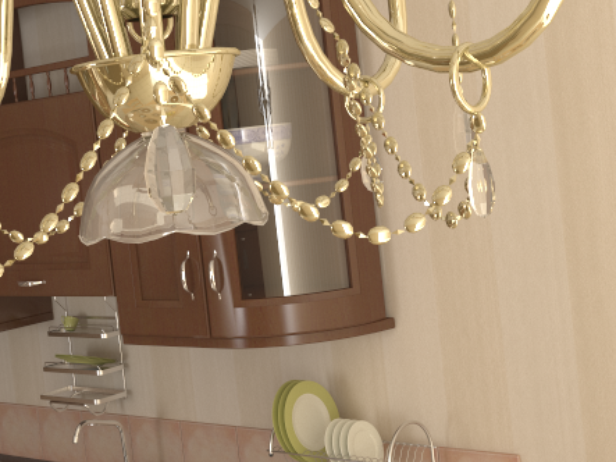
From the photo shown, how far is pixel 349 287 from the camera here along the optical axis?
2801 mm

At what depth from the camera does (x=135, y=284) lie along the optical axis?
2.95m

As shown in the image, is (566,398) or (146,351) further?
(146,351)

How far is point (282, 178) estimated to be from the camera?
2741 mm

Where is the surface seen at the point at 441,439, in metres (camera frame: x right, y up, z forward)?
(0.30, -0.47, 2.84)

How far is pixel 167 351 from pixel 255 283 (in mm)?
669

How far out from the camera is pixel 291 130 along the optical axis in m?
2.74

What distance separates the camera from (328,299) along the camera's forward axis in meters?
2.76

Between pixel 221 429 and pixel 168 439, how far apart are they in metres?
0.20

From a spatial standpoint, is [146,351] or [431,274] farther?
[146,351]

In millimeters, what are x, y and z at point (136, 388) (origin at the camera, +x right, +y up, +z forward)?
(-479, -442, 3437)

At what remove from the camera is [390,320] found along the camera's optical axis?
9.40 ft

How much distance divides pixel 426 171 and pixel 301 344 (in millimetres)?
473

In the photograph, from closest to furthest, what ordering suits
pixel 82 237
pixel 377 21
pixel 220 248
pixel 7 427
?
pixel 377 21 < pixel 82 237 < pixel 220 248 < pixel 7 427

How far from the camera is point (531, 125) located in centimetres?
260

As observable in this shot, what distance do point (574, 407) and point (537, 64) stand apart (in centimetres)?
71

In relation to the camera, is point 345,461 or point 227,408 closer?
point 345,461

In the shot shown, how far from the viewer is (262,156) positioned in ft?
8.98

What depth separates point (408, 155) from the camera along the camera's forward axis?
2.80m

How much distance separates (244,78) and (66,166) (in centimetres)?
60

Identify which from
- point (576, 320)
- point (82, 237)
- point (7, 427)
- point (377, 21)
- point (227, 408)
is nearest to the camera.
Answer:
point (377, 21)

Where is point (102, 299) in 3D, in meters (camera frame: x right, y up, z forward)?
(-0.59, -0.20, 3.48)

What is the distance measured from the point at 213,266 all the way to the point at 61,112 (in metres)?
0.61
